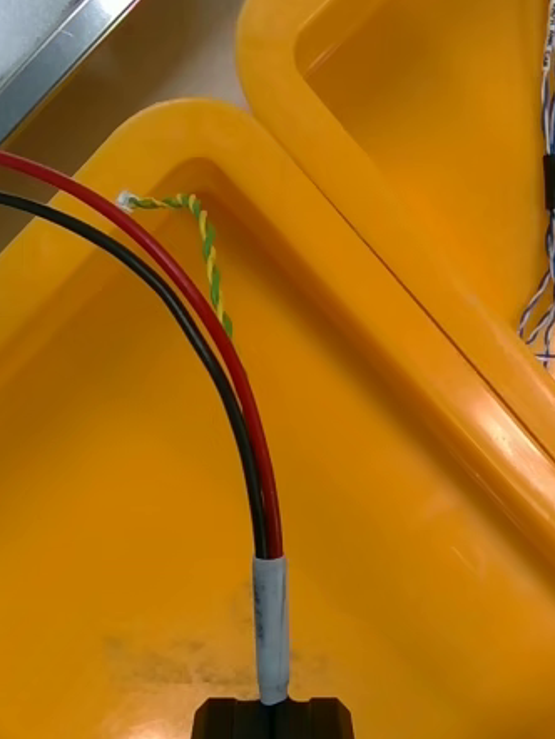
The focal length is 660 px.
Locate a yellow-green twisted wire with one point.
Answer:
(206,241)

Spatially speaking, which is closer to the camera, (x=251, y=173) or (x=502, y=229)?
(x=251, y=173)

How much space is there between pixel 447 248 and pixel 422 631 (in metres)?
0.162

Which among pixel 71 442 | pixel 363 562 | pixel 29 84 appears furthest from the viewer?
pixel 363 562

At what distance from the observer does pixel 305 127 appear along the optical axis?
17.2cm

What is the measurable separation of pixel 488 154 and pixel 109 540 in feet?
0.672

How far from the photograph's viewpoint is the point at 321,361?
25.2cm

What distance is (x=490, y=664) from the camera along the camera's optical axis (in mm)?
287

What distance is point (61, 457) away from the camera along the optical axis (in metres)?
0.251

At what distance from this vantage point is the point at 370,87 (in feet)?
0.761

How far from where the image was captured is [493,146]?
0.785 feet

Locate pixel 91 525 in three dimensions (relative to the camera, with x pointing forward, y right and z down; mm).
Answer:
(258, -74, 62)

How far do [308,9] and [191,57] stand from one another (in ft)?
0.244

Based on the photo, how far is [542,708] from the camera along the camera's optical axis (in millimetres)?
294

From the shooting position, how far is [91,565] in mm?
261

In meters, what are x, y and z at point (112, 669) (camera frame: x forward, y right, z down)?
(0.272, -0.069, 0.127)

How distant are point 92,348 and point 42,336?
0.018 meters

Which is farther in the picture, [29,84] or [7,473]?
[7,473]
